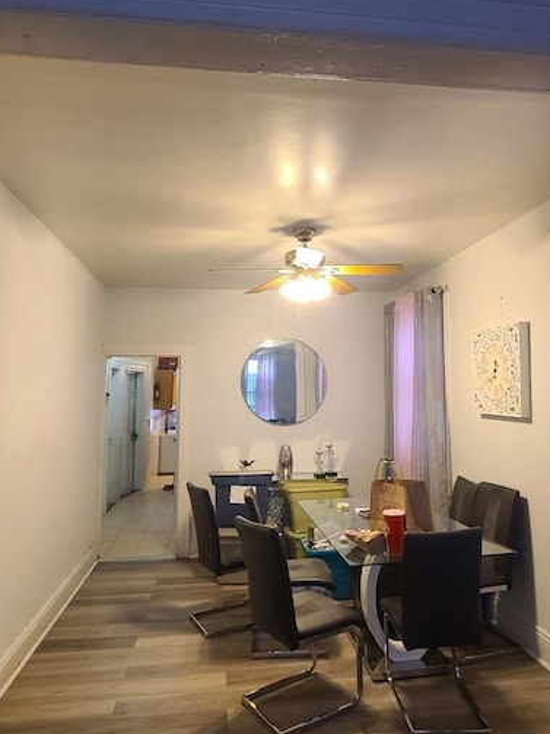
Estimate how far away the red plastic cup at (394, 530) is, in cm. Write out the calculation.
Opposite edges: (393, 508), (396, 557)
True span ≈ 24.7 cm
Span in the image = sqrt((396 - 393)^2 + (557 - 508)^2) = 49 px
Focal length ≈ 510 px
Depth = focal length * true span / span in the image = 510 * 24.7 / 49 = 257.1 cm
